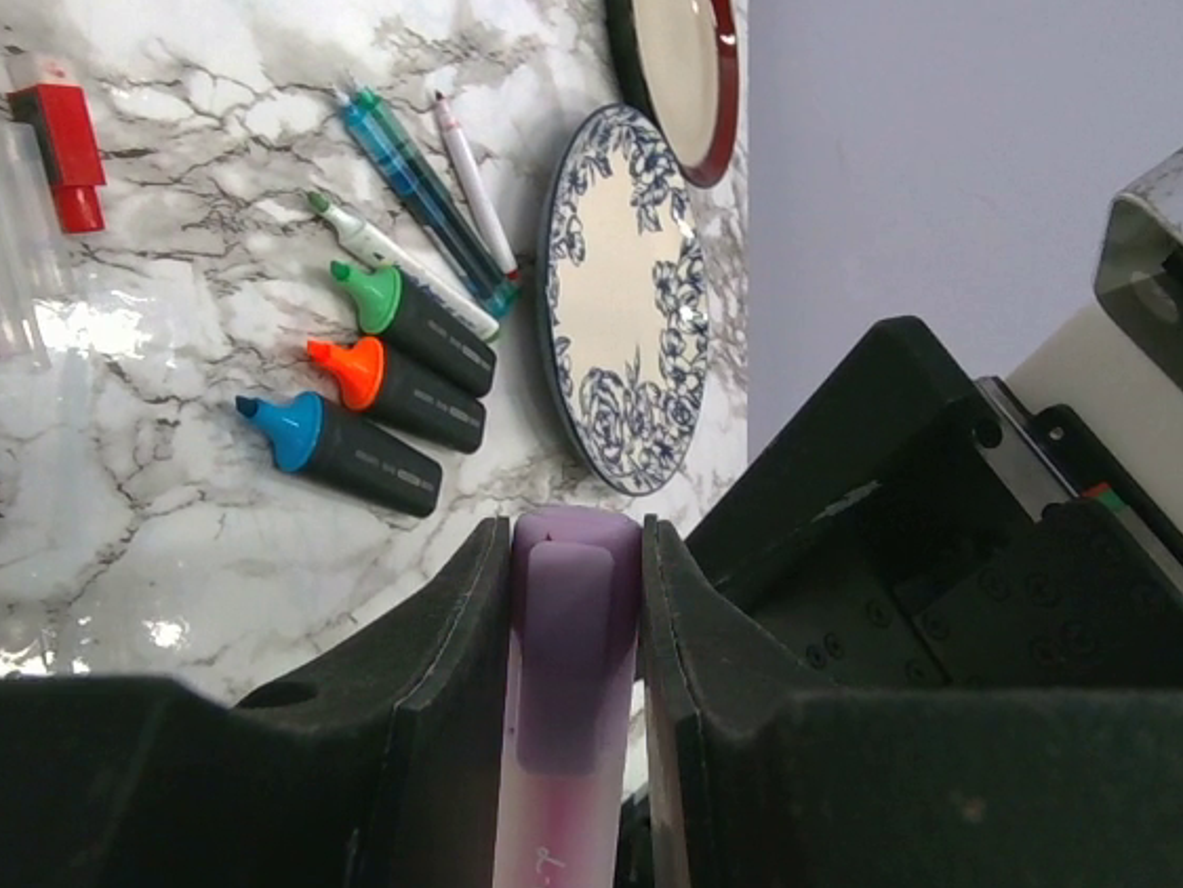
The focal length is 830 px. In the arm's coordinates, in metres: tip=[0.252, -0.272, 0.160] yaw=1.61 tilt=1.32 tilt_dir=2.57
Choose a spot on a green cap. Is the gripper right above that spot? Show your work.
Green cap: at (373, 291)
Going straight down, the gripper lands at: (79, 524)
Gap right in the image ≈ 0.090 m
Gap up in the image ≈ 0.077 m
Image right, in the arm's axes = (cos(yaw), sin(yaw)) = (cos(1.61), sin(1.61)) = (-0.039, 0.999)
Image up, in the arm's axes = (-sin(yaw), cos(yaw)) = (-0.999, -0.039)
Move = gap right × image right + gap up × image up = 0.090 × (-0.039, 0.999) + 0.077 × (-0.999, -0.039) = (-0.080, 0.087) m
New position = tip + move = (0.252, -0.272) + (-0.080, 0.087) = (0.172, -0.185) m
Length of the move = √((-0.080)² + 0.087²) = 0.118 m
Lined up (within 0.02 m)? 0.118 ≥ 0.02, so no
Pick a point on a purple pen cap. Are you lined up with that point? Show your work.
Purple pen cap: at (575, 556)
Going straight down, the gripper lands at: (79, 524)
Gap right in the image ≈ -0.011 m, after correcting for the viewing angle (in raw pixels, the point is right of the landing spot)
Gap up in the image ≈ -0.002 m
Image right, in the arm's axes = (cos(yaw), sin(yaw)) = (cos(1.61), sin(1.61)) = (-0.039, 0.999)
Image up, in the arm's axes = (-sin(yaw), cos(yaw)) = (-0.999, -0.039)
Move = gap right × image right + gap up × image up = -0.011 × (-0.039, 0.999) + (-0.002) × (-0.999, -0.039) = (0.002, -0.011) m
New position = tip + move = (0.252, -0.272) + (0.002, -0.011) = (0.254, -0.283) m
Length of the move = √(0.002² + (-0.011)²) = 0.011 m
Lined up (within 0.02 m)? 0.011 < 0.02, so yes
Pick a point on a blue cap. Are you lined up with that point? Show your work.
Blue cap: at (289, 424)
Going straight down, the gripper lands at: (79, 524)
Gap right in the image ≈ 0.055 m
Gap up in the image ≈ 0.029 m
Image right, in the arm's axes = (cos(yaw), sin(yaw)) = (cos(1.61), sin(1.61)) = (-0.039, 0.999)
Image up, in the arm's axes = (-sin(yaw), cos(yaw)) = (-0.999, -0.039)
Move = gap right × image right + gap up × image up = 0.055 × (-0.039, 0.999) + 0.029 × (-0.999, -0.039) = (-0.031, 0.054) m
New position = tip + move = (0.252, -0.272) + (-0.031, 0.054) = (0.221, -0.218) m
Length of the move = √((-0.031)² + 0.054²) = 0.062 m
Lined up (within 0.02 m)? 0.062 ≥ 0.02, so no
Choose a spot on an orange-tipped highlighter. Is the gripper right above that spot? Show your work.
Orange-tipped highlighter: at (396, 392)
Going straight down, the gripper lands at: (79, 524)
Gap right in the image ≈ 0.101 m
Gap up in the image ≈ 0.042 m
Image right, in the arm's axes = (cos(yaw), sin(yaw)) = (cos(1.61), sin(1.61)) = (-0.039, 0.999)
Image up, in the arm's axes = (-sin(yaw), cos(yaw)) = (-0.999, -0.039)
Move = gap right × image right + gap up × image up = 0.101 × (-0.039, 0.999) + 0.042 × (-0.999, -0.039) = (-0.046, 0.099) m
New position = tip + move = (0.252, -0.272) + (-0.046, 0.099) = (0.206, -0.173) m
Length of the move = √((-0.046)² + 0.099²) = 0.109 m
Lined up (within 0.02 m)? 0.109 ≥ 0.02, so no
